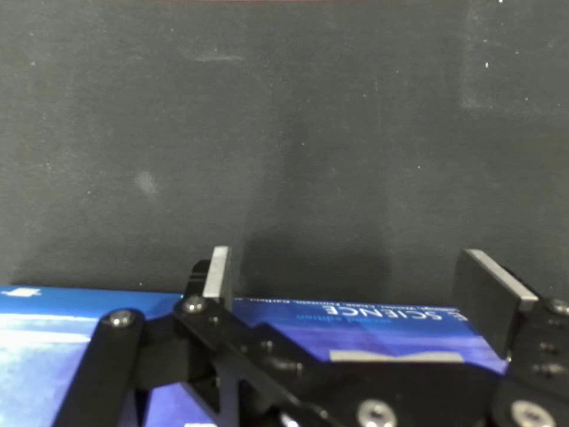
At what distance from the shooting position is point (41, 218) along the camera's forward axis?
175 mm

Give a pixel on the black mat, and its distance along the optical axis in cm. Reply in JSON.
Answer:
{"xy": [304, 148], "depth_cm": 18.8}

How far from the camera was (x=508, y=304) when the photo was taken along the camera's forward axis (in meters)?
0.133

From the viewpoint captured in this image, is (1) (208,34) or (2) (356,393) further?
(1) (208,34)

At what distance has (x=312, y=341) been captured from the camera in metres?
0.154

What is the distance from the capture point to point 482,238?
197mm

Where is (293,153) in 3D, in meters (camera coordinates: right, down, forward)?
(0.004, -0.026, 0.187)

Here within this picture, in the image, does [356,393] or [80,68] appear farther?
[80,68]

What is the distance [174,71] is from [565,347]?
16.4cm

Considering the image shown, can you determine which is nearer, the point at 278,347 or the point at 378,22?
the point at 278,347

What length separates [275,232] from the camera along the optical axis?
0.187 meters

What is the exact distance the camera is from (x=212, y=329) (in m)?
0.103

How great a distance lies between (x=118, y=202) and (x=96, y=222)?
0.48 inches

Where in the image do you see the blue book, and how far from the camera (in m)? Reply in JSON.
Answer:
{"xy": [375, 340], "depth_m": 0.156}

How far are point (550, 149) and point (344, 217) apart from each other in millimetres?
100

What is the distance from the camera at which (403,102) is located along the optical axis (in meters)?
0.192

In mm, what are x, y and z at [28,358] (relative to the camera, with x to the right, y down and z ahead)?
(-85, 48, 140)

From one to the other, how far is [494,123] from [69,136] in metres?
0.184

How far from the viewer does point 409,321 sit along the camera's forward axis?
166mm
